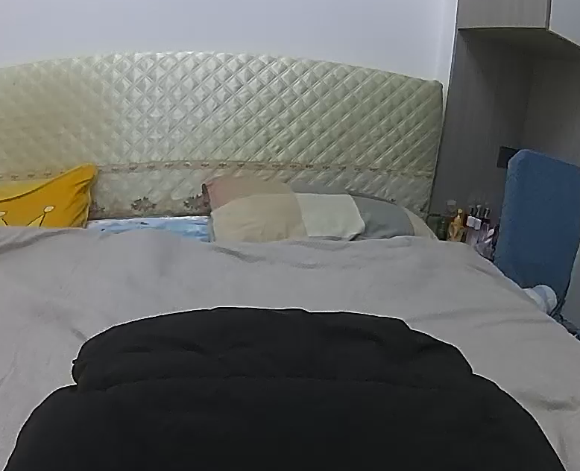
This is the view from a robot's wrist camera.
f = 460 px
Verify: the black padded jacket at (282, 454) has smaller depth from the camera than the patchwork pillow at (304, 212). Write 1 for yes and 0 for no. 1
Tell me the distance between the camera and pixel (212, 437). The camera is 30.4cm from pixel (212, 437).
What is the distance between pixel (112, 233) and the blue chair at (543, 223), measured point to point? About 121.2cm.
Would you say pixel (358, 5) is behind pixel (188, 388), depth-wise, from the camera's view? Write 1 for yes and 0 for no. 1
Camera-to-quilted headboard at (177, 119) range? It's about 137.5cm away.
distance from camera to the yellow pillow at (6, 209)? Roughly 114.1cm.
